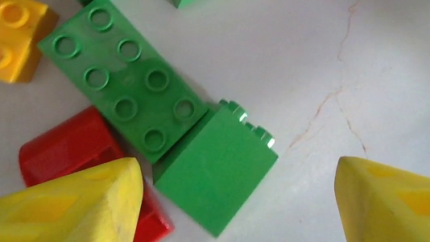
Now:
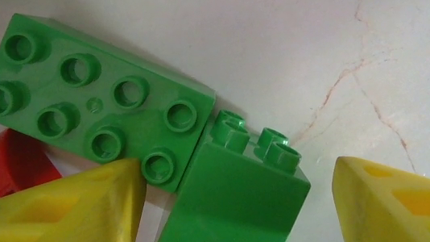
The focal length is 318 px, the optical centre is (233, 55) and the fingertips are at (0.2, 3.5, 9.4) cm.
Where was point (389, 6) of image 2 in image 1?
[358, 53]
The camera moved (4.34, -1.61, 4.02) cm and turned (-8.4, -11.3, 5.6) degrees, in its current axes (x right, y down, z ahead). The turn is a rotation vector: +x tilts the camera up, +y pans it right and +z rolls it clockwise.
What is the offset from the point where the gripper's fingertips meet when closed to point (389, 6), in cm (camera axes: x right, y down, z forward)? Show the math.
In image 1: (358, 53)
Lens distortion: small
Without the rotation = (358, 53) rotated by (8.4, 11.3, -5.6) degrees = (437, -14)
Parallax in x = 437 − 389 = 48 px
Pixels from centre = 437 − 233 = 204 px
Depth = (focal length × move right − pixels from centre × move ahead) / parallax = (318 × 4.34 − 204 × 4.02) / 48 = (1380.12 − 820.08) / 48 = 560.04 / 48 = 11.7 cm
Right of the camera = (x − centre x) × depth / focal length = (389 − 233) × 11.7 / 318 = 5.7 cm
Down from the camera = (y − centre y) × depth / focal length = (6 − 55) × 11.7 / 318 = -1.8 cm
Offset = (right, down, depth) − fingertips = (5.7, -1.8, 11.7) − (0.2, 3.5, 9.4) = (5.5, -5.3, 2.3) cm
Would the fingertips close on that exact spot? no
